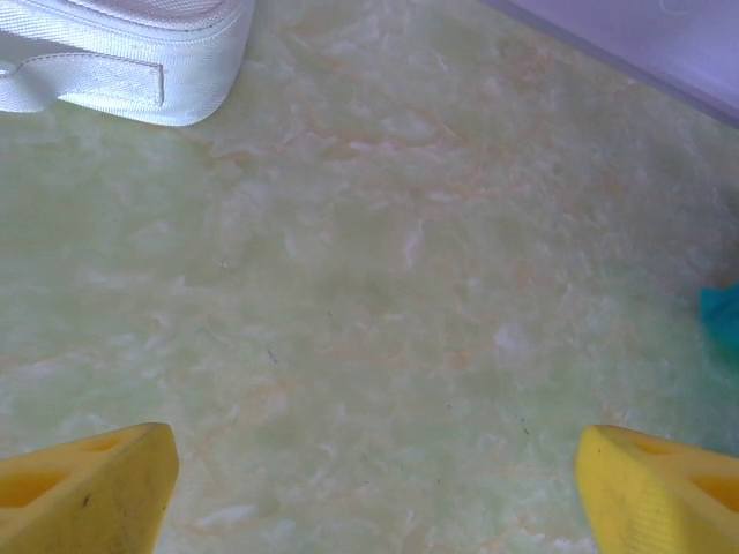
Report the depth value at the spot at (x=493, y=383). Use cm. No need to be exact.
33
I want to know how far the spot at (x=300, y=536) is from the camera. Use cm. No need to be exact.
26
need distance the spot at (x=624, y=81) to the spot at (x=726, y=319)
Use cm. No need to be exact.
26
If you stretched a string from the spot at (x=493, y=383) straight to the spot at (x=8, y=150), how long would it be? Use cm. No need to be exact.
33
Who is nearer to the camera, the spot at (x=629, y=500) or the spot at (x=59, y=219)?
spot at (x=629, y=500)
Okay, the spot at (x=726, y=319) versus the spot at (x=8, y=150): which one's closer to the camera?
spot at (x=8, y=150)
I'd like the distance from the camera to the spot at (x=624, y=81). Use cm. No need to be exact.
47
Checking: how far is the spot at (x=629, y=500) from the spot at (x=300, y=536)? Use cm. No need to be exact.
23
